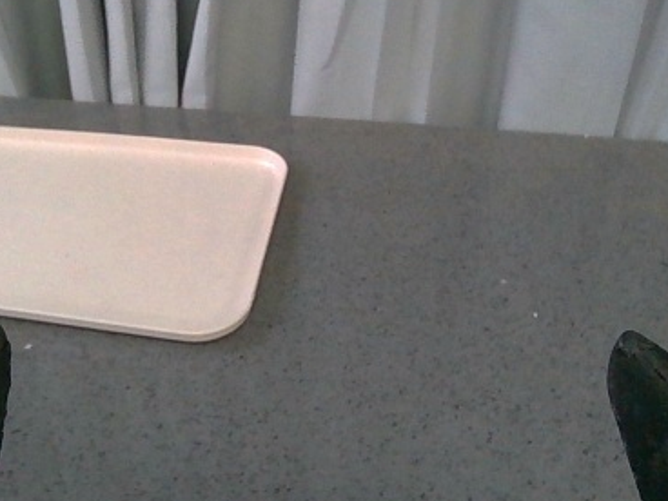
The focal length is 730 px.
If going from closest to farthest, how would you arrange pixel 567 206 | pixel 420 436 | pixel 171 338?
pixel 420 436 < pixel 171 338 < pixel 567 206

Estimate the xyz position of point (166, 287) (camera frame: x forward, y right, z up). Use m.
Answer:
(0.471, -0.111, -0.024)

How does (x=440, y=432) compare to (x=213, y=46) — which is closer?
(x=440, y=432)

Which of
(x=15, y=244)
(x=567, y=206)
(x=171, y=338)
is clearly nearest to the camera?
(x=171, y=338)

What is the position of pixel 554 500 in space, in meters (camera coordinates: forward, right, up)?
(0.370, 0.104, -0.119)

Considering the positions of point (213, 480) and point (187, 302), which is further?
point (187, 302)

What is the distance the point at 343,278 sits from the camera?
49.0 centimetres

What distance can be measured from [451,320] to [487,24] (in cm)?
29.5

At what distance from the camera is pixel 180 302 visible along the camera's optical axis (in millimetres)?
461

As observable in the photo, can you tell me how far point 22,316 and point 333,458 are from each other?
0.693 ft

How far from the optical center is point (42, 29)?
0.668m

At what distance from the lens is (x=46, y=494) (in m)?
0.348

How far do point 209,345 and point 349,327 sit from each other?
0.283 feet

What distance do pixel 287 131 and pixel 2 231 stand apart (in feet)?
0.868

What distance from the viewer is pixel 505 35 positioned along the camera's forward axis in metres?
0.629

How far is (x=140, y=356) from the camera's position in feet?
1.387

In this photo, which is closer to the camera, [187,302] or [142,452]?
[142,452]

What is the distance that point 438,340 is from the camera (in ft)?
1.480

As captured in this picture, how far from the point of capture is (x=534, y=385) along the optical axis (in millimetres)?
428

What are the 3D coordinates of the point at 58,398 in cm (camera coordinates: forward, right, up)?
(39.4, -15.3, -8.2)

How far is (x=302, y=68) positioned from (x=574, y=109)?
0.240 metres

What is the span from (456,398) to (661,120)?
370 mm

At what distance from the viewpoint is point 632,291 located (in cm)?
50.0
